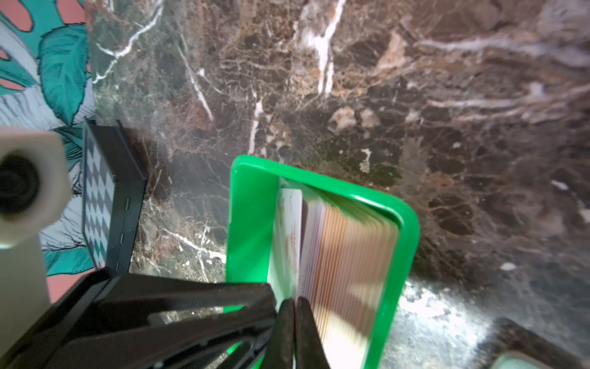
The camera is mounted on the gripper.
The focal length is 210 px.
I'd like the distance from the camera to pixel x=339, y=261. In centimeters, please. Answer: 9.1 centimeters or so.
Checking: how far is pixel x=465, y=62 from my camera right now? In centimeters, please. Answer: It's 8.6 centimeters away.
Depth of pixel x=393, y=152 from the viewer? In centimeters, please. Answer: The camera is 10.6 centimeters from pixel x=393, y=152.
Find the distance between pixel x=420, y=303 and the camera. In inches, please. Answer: Estimated at 4.2 inches.
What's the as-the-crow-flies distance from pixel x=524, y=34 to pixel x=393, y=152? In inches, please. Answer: 2.2 inches
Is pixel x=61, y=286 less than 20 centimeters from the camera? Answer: no
